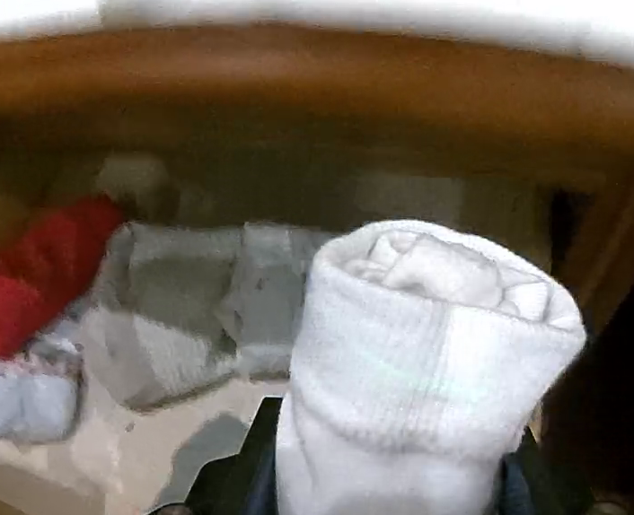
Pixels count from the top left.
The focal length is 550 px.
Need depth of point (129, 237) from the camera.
Looks like 0.328 m.
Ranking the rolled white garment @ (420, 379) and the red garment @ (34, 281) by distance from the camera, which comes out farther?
The red garment lies farther out.
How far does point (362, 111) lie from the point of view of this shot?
Looks like 0.123 m.
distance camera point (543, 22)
I'd say 0.094 m.
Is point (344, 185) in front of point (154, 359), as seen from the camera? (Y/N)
N.
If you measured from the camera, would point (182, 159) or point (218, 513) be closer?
Point (218, 513) is the nearer one.
